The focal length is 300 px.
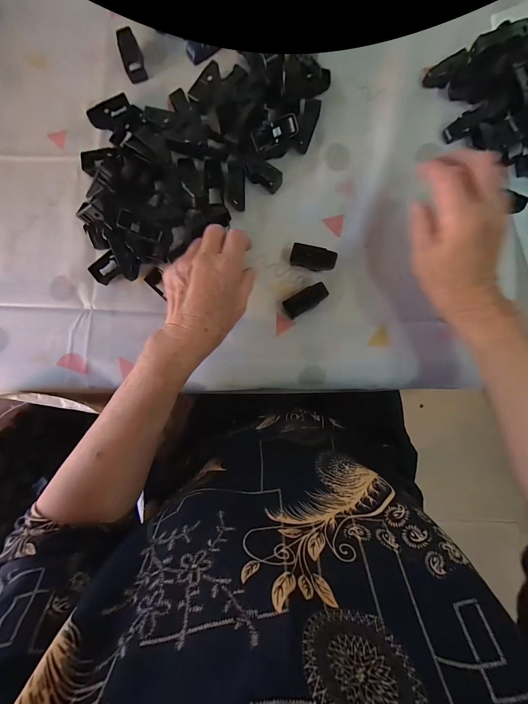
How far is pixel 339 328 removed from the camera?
1.168 ft

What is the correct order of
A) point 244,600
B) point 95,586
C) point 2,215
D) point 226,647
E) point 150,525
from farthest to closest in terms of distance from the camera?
1. point 2,215
2. point 150,525
3. point 95,586
4. point 244,600
5. point 226,647

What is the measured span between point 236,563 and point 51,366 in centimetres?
31.1

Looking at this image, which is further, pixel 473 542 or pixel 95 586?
pixel 473 542

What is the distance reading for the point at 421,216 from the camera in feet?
0.902

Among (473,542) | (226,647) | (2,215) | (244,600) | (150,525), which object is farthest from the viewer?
(473,542)

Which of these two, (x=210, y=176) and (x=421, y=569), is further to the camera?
(x=210, y=176)

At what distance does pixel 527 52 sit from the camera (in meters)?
0.314

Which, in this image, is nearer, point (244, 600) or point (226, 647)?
point (226, 647)

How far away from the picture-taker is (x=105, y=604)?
0.630 ft

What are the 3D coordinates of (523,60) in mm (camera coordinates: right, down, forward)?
(275, -308, 314)

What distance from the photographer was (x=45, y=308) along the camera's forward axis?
356mm

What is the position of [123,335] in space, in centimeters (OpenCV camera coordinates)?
(-16.8, -2.0, 35.7)

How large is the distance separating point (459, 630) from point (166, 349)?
28.5 cm

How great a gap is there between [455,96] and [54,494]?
0.569 m

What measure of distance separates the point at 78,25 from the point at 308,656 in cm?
62.6

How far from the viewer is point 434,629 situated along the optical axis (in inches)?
7.33

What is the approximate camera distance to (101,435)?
26.4cm

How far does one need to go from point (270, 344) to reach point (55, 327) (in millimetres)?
259

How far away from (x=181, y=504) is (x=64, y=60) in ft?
1.712

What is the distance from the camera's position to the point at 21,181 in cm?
36.5

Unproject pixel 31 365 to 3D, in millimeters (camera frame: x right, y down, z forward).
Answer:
(-285, 16, 363)

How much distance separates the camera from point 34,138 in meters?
0.368
